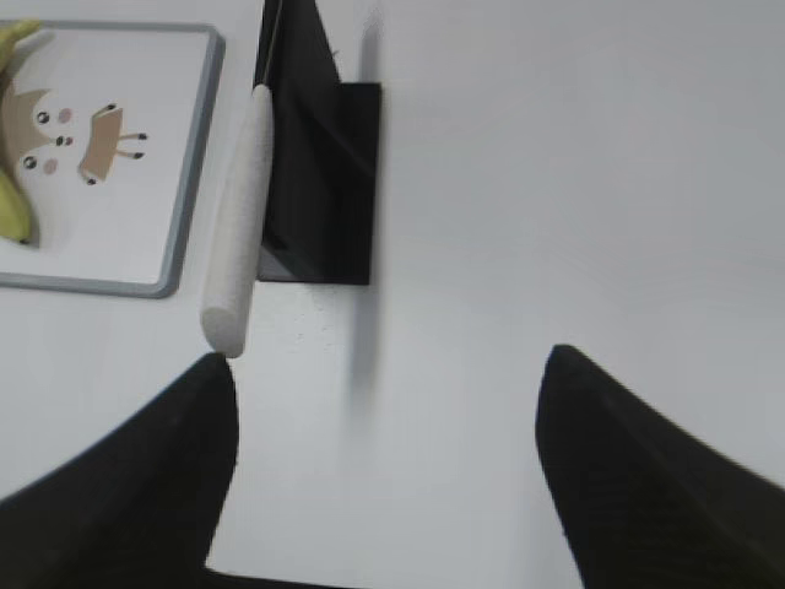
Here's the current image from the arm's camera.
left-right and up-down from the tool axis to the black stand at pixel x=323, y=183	Left: 0.038 meters, then down: 0.037 meters.
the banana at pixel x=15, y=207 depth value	0.422 meters.
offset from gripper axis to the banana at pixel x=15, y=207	Left: 0.254 meters, then down: 0.061 meters.
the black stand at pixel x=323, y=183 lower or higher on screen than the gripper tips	Higher.
